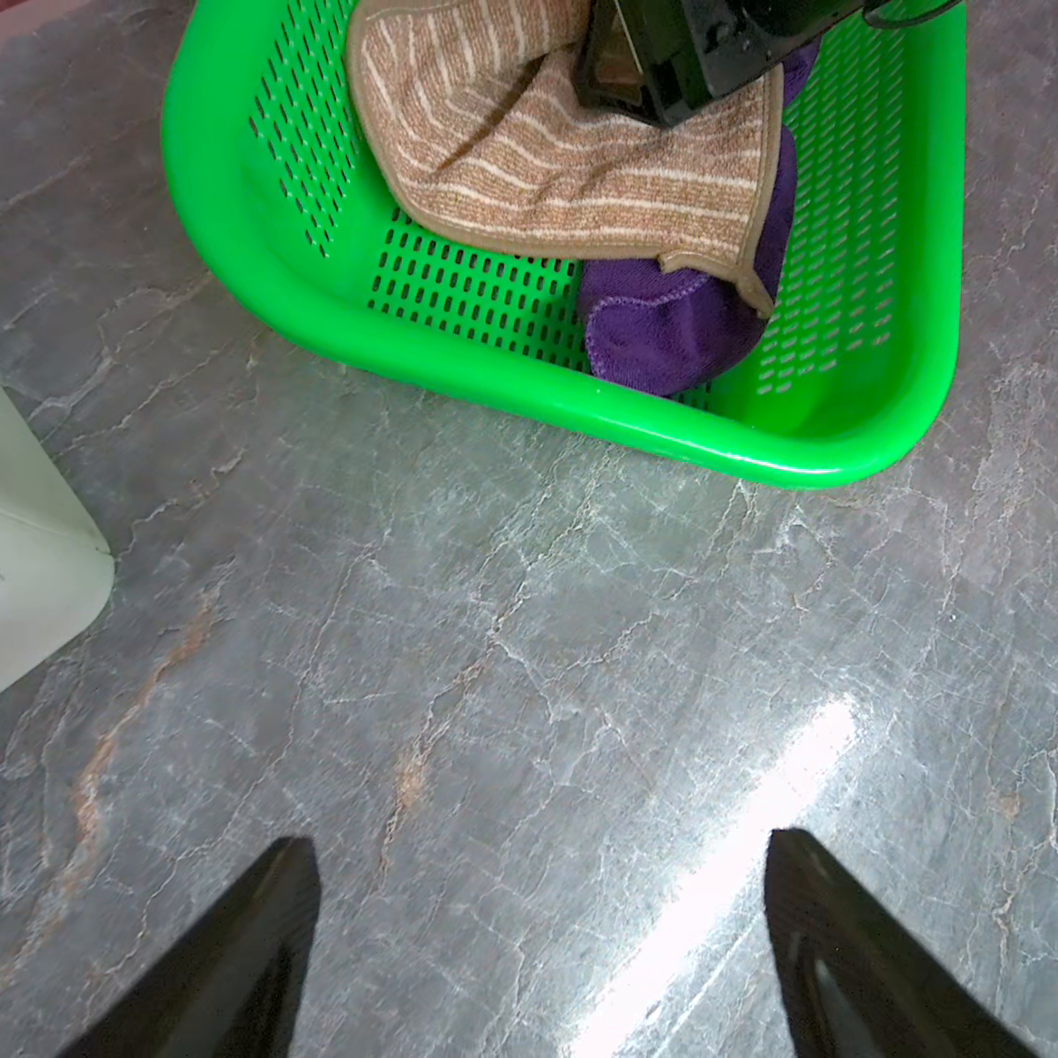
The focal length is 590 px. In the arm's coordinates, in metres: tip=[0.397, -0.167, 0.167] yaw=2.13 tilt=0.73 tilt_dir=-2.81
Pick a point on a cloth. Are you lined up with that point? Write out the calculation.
Cloth: at (674, 328)
Spot straight below the gripper: (468, 751)
Error right in the picture ≈ 0.092 m
Error up in the picture ≈ 0.179 m
Picture right, in the arm's axes = (cos(yaw), sin(yaw)) = (cos(2.13), sin(2.13)) = (-0.531, 0.848)
Picture up, in the arm's axes = (-sin(yaw), cos(yaw)) = (-0.848, -0.531)
Move = error right × picture right + error up × picture up = 0.092 × (-0.531, 0.848) + 0.179 × (-0.848, -0.531) = (-0.201, -0.017) m
New position = tip + move = (0.397, -0.167) + (-0.201, -0.017) = (0.196, -0.184) m
Distance to move = √((-0.201)² + (-0.017)²) = 0.202 m
Lined up (within 0.02 m)? 0.202 ≥ 0.02, so no
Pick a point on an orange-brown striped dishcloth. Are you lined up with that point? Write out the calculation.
Orange-brown striped dishcloth: at (526, 174)
Spot straight below the gripper: (468, 751)
Error right in the picture ≈ 0.020 m
Error up in the picture ≈ 0.246 m
Picture right, in the arm's axes = (cos(yaw), sin(yaw)) = (cos(2.13), sin(2.13)) = (-0.531, 0.848)
Picture up, in the arm's axes = (-sin(yaw), cos(yaw)) = (-0.848, -0.531)
Move = error right × picture right + error up × picture up = 0.020 × (-0.531, 0.848) + 0.246 × (-0.848, -0.531) = (-0.219, -0.114) m
New position = tip + move = (0.397, -0.167) + (-0.219, -0.114) = (0.178, -0.281) m
Distance to move = √((-0.219)² + (-0.114)²) = 0.247 m
Lined up (within 0.02 m)? 0.247 ≥ 0.02, so no
